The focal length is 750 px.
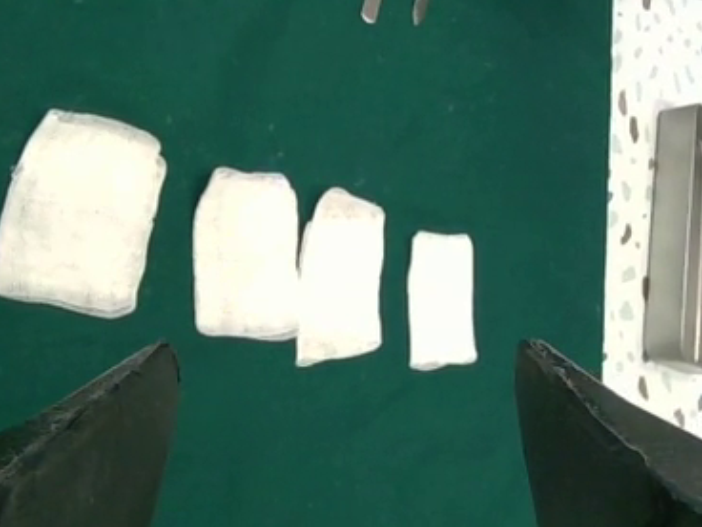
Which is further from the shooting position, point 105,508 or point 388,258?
point 388,258

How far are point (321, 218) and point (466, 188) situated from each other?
0.348 feet

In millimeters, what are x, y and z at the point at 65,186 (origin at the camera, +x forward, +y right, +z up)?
(262, -99, 27)

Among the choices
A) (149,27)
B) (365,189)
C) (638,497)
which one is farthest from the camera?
(365,189)

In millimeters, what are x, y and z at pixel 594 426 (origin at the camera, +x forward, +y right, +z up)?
(97, 32, -21)

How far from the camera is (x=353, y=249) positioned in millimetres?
348

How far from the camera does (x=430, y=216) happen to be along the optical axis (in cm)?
38.5

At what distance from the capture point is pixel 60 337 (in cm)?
26.0

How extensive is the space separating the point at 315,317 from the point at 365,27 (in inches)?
5.65

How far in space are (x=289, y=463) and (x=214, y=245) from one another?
98 millimetres

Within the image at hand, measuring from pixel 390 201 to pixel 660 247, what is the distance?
0.920 feet

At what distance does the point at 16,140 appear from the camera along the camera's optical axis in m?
0.252

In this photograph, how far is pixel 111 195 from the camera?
0.272 metres

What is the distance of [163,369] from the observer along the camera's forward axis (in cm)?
13.8

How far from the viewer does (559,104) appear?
47.0 centimetres

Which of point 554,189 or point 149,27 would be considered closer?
point 149,27

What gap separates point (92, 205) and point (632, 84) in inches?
16.56

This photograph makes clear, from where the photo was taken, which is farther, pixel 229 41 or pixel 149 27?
pixel 229 41

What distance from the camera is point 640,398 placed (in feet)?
1.727

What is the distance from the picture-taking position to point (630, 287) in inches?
20.59

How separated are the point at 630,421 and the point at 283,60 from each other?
26.1cm

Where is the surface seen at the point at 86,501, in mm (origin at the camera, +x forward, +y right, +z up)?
(104, -36, -32)

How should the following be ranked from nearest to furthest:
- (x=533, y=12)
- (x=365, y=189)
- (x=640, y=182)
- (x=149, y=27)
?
1. (x=149, y=27)
2. (x=365, y=189)
3. (x=533, y=12)
4. (x=640, y=182)
